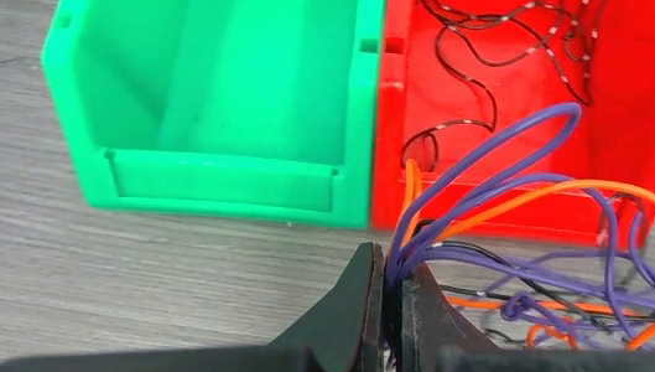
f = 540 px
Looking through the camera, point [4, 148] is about two hundred eighty-nine millimetres away.
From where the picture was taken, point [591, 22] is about two hundred sixty-eight millimetres away.
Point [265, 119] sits two hundred eighty-one millimetres from the camera.
